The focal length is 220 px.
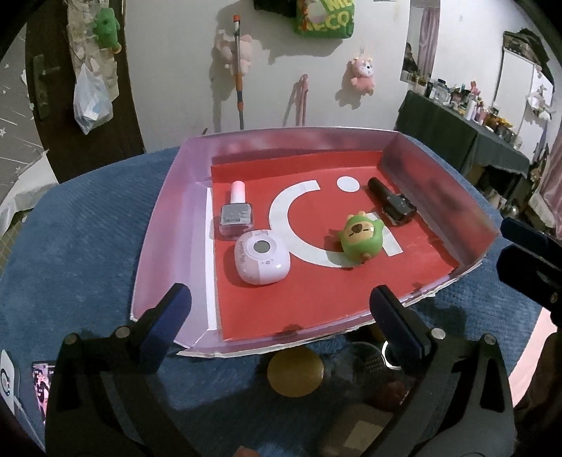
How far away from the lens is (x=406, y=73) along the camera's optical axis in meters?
1.030

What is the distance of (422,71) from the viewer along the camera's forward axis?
3.268ft

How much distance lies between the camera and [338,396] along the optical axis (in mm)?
115

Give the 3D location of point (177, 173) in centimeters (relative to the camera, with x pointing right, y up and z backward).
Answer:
(-10.4, 5.2, -20.0)

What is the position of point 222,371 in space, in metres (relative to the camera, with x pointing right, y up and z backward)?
(-0.041, -0.106, -0.127)

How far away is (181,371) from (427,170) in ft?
1.150

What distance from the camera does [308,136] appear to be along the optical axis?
0.266m

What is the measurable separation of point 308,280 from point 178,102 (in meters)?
1.328

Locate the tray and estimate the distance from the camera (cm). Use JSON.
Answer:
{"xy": [165, 225], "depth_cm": 15.8}

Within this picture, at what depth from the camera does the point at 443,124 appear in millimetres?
899

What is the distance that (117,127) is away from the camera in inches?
32.65

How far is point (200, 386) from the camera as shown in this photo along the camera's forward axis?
0.383ft

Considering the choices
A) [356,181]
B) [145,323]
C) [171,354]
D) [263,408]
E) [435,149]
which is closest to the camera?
[145,323]

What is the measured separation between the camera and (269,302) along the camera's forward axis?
0.167 meters

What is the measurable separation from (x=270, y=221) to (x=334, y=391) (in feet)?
0.575

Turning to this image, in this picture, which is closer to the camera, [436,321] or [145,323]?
[145,323]

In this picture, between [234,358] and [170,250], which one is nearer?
[234,358]

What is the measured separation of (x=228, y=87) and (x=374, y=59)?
0.931m
